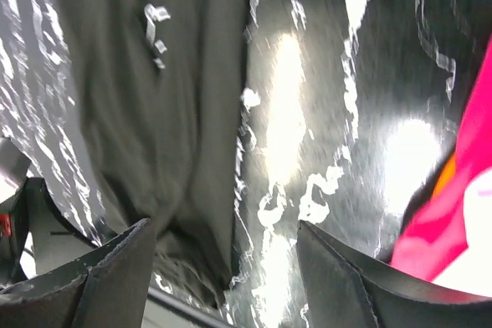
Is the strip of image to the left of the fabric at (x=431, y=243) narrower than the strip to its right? no
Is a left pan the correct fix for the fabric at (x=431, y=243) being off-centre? no
